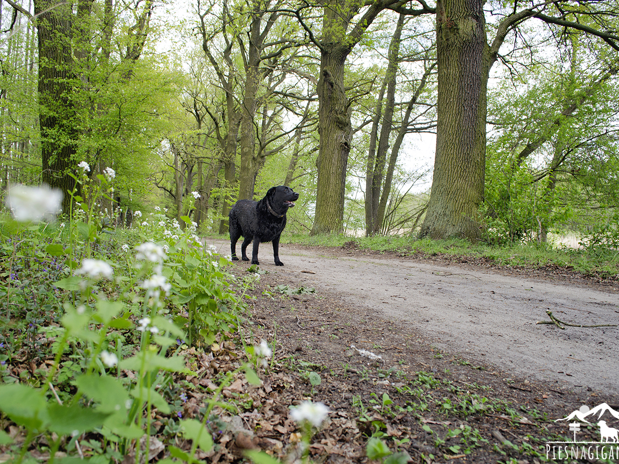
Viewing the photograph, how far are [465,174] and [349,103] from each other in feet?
18.7

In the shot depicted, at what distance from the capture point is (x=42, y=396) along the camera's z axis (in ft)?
2.49

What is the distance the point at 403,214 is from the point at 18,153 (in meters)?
25.7

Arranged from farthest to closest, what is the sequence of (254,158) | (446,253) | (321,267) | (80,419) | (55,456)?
(254,158), (446,253), (321,267), (55,456), (80,419)

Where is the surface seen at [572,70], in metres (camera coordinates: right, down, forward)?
(10.62, -6.53, 13.50)

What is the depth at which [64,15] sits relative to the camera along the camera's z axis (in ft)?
29.5

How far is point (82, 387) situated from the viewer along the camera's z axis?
0.75 meters

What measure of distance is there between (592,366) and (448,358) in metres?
0.96

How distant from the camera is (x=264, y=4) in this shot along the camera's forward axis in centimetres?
1055

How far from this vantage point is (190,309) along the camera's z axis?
6.92ft

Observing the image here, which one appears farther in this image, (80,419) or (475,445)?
(475,445)

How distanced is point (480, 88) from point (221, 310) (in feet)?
30.6

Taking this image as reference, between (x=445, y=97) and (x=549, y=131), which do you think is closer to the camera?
(x=445, y=97)

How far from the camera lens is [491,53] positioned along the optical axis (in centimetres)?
944

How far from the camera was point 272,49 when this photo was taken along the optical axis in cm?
1902

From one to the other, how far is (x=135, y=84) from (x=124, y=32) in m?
1.95

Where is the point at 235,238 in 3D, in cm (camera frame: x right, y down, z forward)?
(-139, 12, 611)

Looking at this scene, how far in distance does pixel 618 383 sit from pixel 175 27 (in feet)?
53.3

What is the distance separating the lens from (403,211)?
100ft

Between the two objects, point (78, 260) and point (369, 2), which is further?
point (369, 2)

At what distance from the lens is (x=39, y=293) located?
6.83 feet

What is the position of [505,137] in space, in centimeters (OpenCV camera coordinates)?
(575, -280, 979)

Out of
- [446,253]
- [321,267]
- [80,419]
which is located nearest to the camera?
[80,419]
